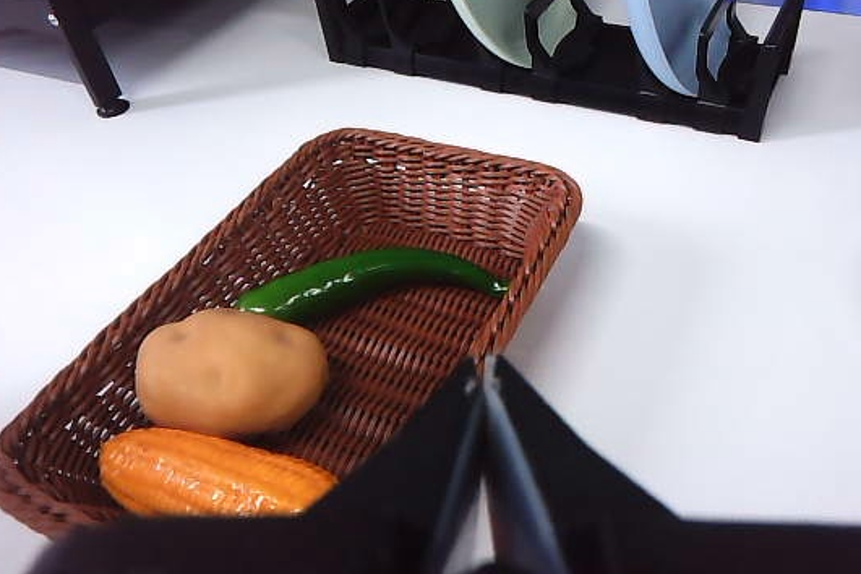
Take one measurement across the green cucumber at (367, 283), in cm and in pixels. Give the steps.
Actual span ≈ 14.3 cm
Opposite edges: (234, 304), (480, 266)
Span in the image = √((480 - 234)² + (304 - 266)²) = 249 px
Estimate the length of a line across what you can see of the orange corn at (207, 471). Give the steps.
Actual span ≈ 10.5 cm
Opposite edges: (99, 471), (328, 471)
Span in the image = 328 - 99 = 229 px
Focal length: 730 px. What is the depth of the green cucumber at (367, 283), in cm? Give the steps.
Depth = focal length · actual span / span in the image = 730 · 14.3 / 249 = 41.9 cm
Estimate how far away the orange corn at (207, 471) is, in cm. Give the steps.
Depth = focal length · actual span / span in the image = 730 · 10.5 / 229 = 33.5 cm
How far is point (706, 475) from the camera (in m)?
0.363
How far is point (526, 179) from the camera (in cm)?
45.2
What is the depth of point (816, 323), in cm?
43.0
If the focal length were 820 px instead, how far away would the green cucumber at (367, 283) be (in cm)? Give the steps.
Depth = focal length · actual span / span in the image = 820 · 14.3 / 249 = 47.1 cm
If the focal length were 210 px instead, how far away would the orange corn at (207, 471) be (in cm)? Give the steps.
Depth = focal length · actual span / span in the image = 210 · 10.5 / 229 = 9.6 cm
